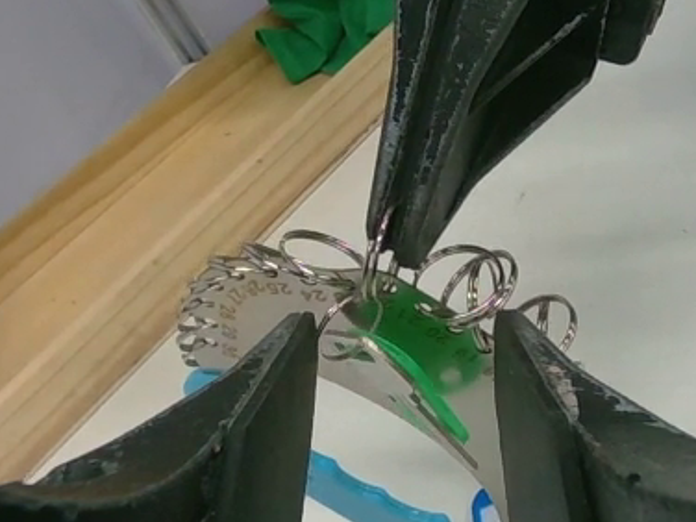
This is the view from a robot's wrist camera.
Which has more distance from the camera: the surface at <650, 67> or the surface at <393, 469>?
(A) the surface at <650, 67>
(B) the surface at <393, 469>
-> A
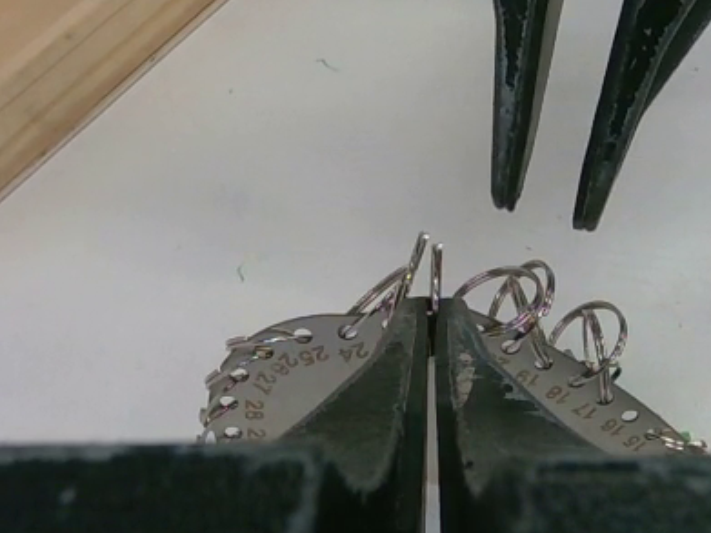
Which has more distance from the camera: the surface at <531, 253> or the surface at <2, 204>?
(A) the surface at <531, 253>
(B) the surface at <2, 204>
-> B
